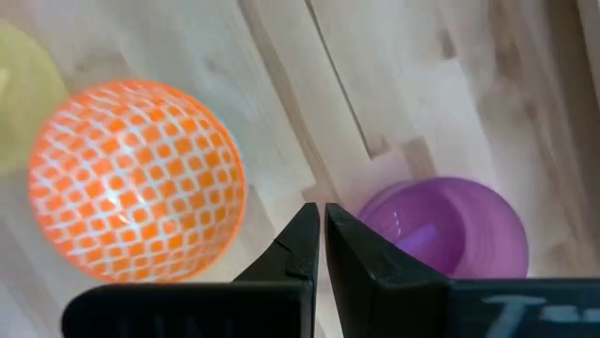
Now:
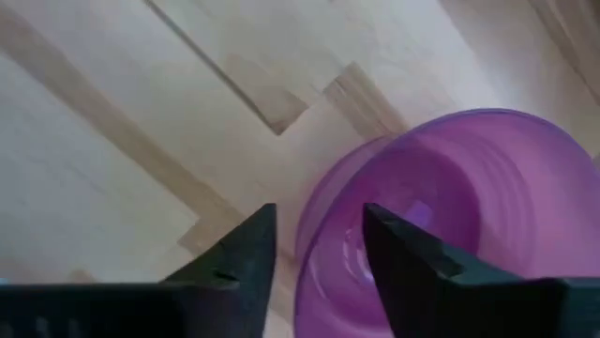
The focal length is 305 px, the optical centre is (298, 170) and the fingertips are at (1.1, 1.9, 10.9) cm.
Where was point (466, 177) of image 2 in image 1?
[461, 219]
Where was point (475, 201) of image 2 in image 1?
[463, 235]
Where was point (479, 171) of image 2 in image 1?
[469, 218]
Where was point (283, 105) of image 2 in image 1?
[378, 142]
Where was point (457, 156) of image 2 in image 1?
[458, 204]
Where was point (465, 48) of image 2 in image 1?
[485, 143]
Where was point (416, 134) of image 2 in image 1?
[438, 182]
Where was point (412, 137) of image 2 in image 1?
[435, 183]
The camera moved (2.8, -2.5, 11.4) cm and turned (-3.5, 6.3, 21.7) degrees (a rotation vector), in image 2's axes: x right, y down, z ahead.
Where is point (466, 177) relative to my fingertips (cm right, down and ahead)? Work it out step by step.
In image 1: (461, 219)
Lens distortion: small
Without the rotation = (461, 219) rotated by (3.5, -6.3, -21.7) degrees = (423, 144)
Disparity in x = 423 - 466 = -43 px
Pixels from centre = 423 - 298 = 125 px
Depth = (focal length × move right - pixels from centre × move ahead) / disparity = (305 × 2.8 - 125 × 11.4) / (-43) = (854 - 1425) / (-43) = -571 / (-43) = 13.3 cm
Right of the camera = (x - centre x) × depth / focal length = (466 - 298) × 13.3 / 305 = 7.3 cm
Down from the camera = (y - centre y) × depth / focal length = (177 - 170) × 13.3 / 305 = 0.3 cm
Offset = (right, down, depth) - fingertips = (7.3, 0.3, 13.3) - (1.1, 1.9, 10.9) = (6.2, -1.6, 2.4) cm
Would closing now pinch that exact spot? no
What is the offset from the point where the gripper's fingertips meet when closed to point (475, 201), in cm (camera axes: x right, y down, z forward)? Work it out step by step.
In image 1: (463, 235)
Lens distortion: small
Without the rotation = (463, 235) rotated by (3.5, -6.3, -21.7) degrees = (430, 158)
Disparity in x = 430 - 475 = -45 px
Pixels from centre = 430 - 298 = 132 px
Depth = (focal length × move right - pixels from centre × move ahead) / disparity = (305 × 2.8 - 132 × 11.4) / (-45) = (854 - 1504.8) / (-45) = -650.8 / (-45) = 14.5 cm
Right of the camera = (x - centre x) × depth / focal length = (475 - 298) × 14.5 / 305 = 8.4 cm
Down from the camera = (y - centre y) × depth / focal length = (201 - 170) × 14.5 / 305 = 1.5 cm
Offset = (right, down, depth) - fingertips = (8.4, 1.5, 14.5) - (1.1, 1.9, 10.9) = (7.3, -0.4, 3.6) cm
Would closing now pinch that exact spot? no
